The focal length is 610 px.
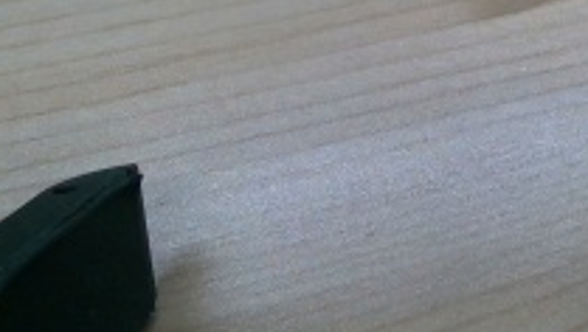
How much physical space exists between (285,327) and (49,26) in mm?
78

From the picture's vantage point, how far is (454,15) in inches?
4.71

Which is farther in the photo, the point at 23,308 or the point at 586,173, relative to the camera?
the point at 586,173

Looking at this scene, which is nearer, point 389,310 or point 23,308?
point 23,308

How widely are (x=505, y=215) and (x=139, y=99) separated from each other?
0.232ft

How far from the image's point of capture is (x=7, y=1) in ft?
0.441

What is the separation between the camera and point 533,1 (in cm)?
11.9

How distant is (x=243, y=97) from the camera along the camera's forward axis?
11.8cm

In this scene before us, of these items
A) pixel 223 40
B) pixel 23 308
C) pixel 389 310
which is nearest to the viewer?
pixel 23 308

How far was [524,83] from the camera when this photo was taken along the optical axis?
11.1 cm

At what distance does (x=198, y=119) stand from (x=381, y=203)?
0.038m

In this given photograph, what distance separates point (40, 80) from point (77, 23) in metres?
0.014

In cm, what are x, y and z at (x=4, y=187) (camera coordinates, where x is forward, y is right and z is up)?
(11.6, -5.1, -0.4)

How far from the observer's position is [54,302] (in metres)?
0.072

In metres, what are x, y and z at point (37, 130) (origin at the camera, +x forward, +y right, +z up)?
(0.120, -0.047, 0.007)

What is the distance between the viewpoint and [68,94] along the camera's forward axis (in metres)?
0.123

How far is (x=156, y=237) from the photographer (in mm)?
108

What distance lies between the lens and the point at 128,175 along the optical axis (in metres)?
0.086

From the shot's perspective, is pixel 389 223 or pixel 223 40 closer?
pixel 389 223

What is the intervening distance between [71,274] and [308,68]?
0.061m

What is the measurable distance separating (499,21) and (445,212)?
43 millimetres

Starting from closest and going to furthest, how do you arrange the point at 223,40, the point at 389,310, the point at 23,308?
the point at 23,308 < the point at 389,310 < the point at 223,40

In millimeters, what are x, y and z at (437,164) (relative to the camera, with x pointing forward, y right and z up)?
(107, 26, 0)
